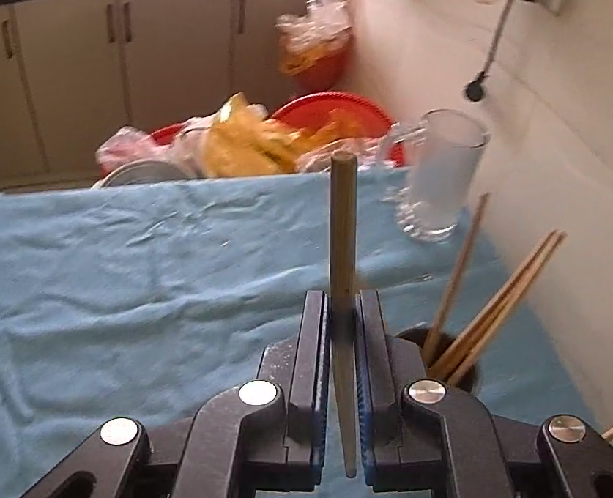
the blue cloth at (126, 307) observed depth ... 44.9 cm
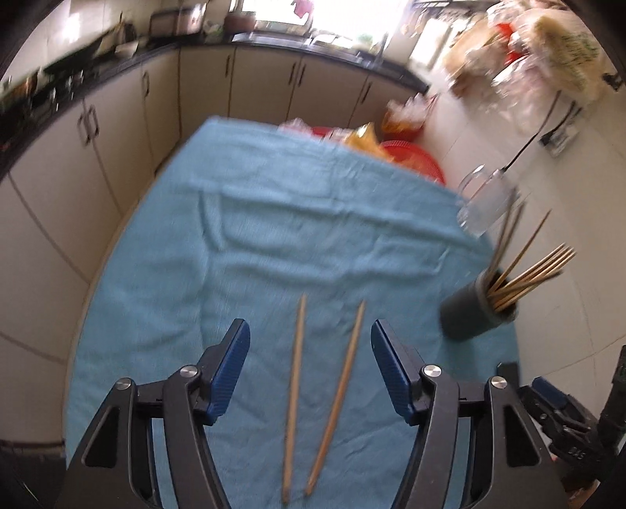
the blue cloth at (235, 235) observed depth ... 29.5 cm
